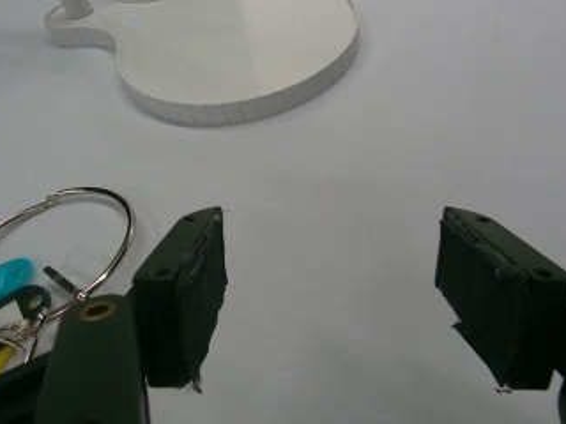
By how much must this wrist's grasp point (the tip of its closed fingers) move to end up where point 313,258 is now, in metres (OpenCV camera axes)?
(0.000, 0.014, 0.058)

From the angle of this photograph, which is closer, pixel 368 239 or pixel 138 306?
pixel 138 306

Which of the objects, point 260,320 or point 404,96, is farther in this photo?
point 404,96

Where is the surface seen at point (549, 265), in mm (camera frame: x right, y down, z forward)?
(49, 10, 69)

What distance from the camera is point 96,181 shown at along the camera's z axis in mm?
218

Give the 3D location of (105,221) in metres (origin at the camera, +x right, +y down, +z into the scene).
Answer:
(-0.091, 0.005, 0.200)

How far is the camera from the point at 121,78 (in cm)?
27.5

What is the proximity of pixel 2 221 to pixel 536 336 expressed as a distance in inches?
9.36

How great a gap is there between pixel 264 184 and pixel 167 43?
0.14 metres

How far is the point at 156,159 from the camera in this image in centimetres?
22.1

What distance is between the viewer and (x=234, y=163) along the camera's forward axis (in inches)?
8.30

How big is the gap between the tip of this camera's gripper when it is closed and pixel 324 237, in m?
0.06

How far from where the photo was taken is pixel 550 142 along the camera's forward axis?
0.19 meters

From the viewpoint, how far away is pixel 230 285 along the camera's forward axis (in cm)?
16.9

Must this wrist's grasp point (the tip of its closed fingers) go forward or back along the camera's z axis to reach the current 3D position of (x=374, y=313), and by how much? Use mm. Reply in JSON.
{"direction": "forward", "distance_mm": 41}

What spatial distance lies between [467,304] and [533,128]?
0.516ft

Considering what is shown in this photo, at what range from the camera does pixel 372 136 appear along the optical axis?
0.682 feet

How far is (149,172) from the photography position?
21.6 cm

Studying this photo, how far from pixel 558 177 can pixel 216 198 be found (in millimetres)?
166

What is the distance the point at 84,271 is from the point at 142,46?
16.9cm

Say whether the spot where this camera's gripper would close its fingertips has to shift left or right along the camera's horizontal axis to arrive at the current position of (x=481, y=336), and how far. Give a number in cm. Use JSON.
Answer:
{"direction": "right", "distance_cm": 2.9}

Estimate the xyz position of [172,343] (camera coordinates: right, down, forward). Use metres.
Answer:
(-0.020, 0.024, 0.069)

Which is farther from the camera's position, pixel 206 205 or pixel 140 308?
pixel 206 205

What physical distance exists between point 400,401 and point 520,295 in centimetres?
8.4

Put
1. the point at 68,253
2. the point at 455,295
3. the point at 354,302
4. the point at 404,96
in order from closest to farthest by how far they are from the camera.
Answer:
the point at 455,295
the point at 354,302
the point at 68,253
the point at 404,96

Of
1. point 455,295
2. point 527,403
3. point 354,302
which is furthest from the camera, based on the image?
point 354,302

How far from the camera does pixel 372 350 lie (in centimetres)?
14.5
